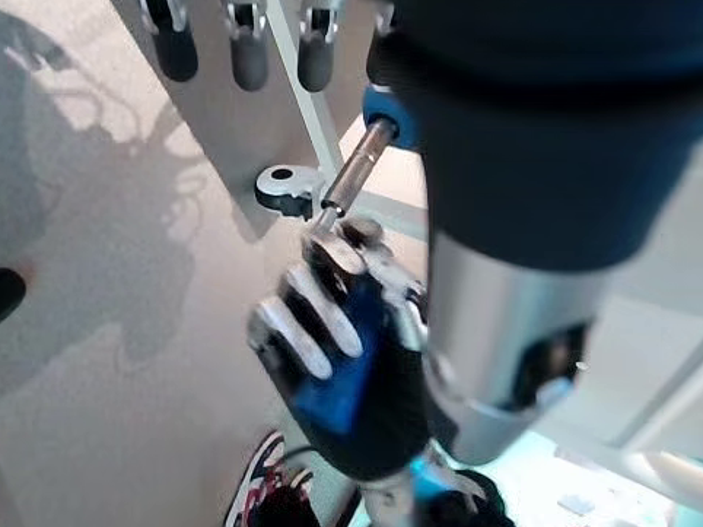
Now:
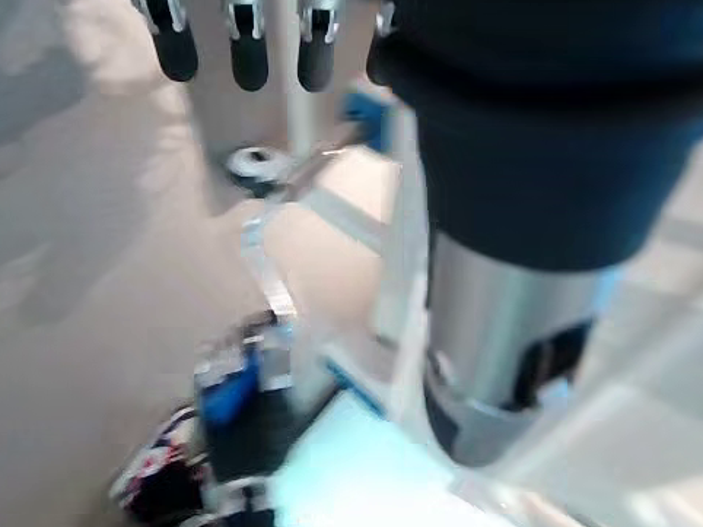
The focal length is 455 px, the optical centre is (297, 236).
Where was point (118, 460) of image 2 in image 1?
[225, 498]
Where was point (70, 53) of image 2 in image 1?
[78, 125]
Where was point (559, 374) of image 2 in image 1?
on the gripper
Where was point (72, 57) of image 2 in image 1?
[81, 129]
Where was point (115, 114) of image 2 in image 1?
[134, 170]
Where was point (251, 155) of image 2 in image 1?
[275, 173]
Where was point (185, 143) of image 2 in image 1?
[207, 180]
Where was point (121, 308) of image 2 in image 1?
[190, 353]
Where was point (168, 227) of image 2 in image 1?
[212, 263]
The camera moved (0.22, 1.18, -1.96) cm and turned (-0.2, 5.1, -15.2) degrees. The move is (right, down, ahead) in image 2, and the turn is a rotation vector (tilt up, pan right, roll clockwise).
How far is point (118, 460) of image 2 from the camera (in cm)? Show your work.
In image 1: (225, 498)
Lens distortion: small
Without the rotation = (225, 498) rotated by (0.2, -5.1, 15.2) degrees = (115, 468)
Parallax in y = 468 − 460 = 8 px, too small to triangulate
Depth by eye ≈ 107.6 cm
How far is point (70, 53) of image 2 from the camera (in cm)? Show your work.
In image 1: (78, 125)
Lens distortion: small
Without the rotation = (78, 125) rotated by (0.2, -5.1, 15.2) degrees = (66, 57)
Parallax in x = 66 − 70 = -4 px, too small to triangulate
Depth by eye ≈ 58.4 cm
